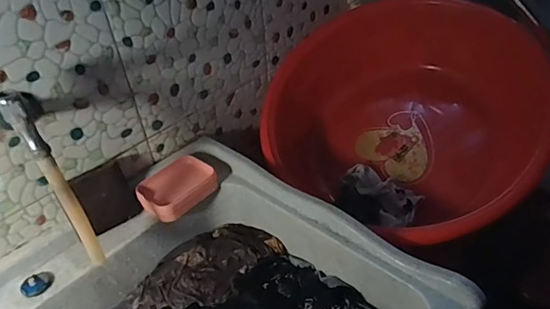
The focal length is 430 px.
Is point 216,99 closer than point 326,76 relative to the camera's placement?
Yes

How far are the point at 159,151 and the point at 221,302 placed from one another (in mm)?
289

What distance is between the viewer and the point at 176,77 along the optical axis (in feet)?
2.493

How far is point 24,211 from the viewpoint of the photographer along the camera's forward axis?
0.650 metres

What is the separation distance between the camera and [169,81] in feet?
2.466

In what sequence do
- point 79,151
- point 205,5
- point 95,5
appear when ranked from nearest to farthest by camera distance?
1. point 95,5
2. point 79,151
3. point 205,5

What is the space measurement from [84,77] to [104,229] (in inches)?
9.44

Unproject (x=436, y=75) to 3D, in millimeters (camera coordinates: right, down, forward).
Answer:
(340, -163, 900)

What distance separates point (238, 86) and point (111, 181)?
312mm

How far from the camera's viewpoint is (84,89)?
64.9 centimetres

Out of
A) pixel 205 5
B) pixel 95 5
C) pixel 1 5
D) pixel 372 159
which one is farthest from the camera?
pixel 372 159

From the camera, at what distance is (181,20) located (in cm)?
72.6

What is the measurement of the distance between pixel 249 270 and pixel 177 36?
1.331 ft

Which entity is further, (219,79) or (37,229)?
(219,79)

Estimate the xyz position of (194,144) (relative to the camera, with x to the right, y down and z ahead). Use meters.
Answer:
(-0.148, -0.016, 0.831)

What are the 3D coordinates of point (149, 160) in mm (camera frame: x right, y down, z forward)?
(-218, 13, 784)

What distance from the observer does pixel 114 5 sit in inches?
24.93

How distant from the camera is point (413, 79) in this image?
936mm

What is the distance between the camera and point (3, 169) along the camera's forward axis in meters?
0.607

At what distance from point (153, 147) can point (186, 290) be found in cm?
25.5

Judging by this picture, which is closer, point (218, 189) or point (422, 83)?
point (218, 189)

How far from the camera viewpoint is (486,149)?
2.497 feet

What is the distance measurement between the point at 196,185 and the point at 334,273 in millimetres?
276
